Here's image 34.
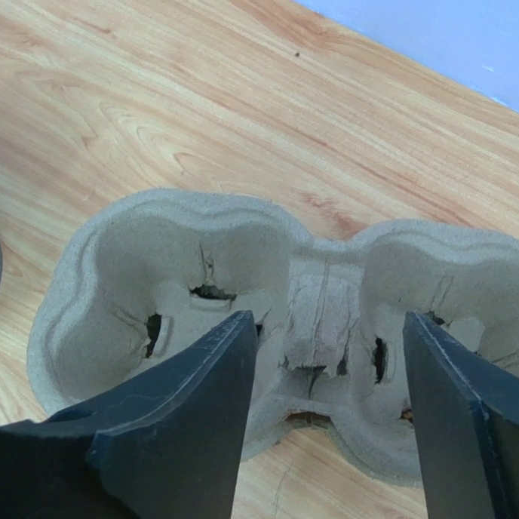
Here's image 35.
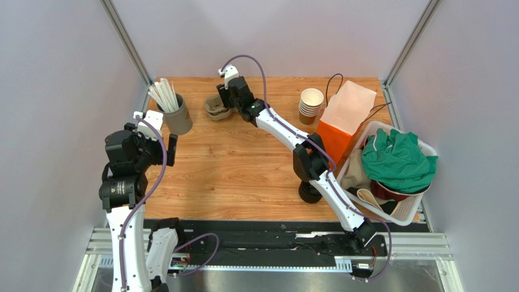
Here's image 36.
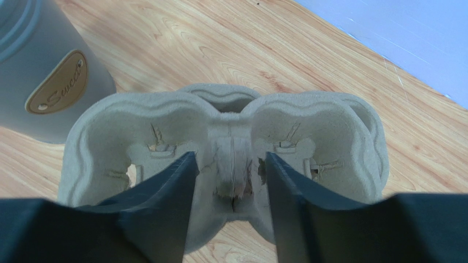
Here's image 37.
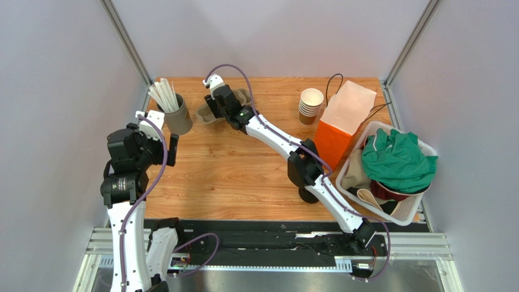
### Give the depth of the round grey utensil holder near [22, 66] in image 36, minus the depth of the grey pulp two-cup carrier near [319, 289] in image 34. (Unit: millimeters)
-58 mm

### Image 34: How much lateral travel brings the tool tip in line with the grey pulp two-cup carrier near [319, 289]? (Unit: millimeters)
Left by 4 mm

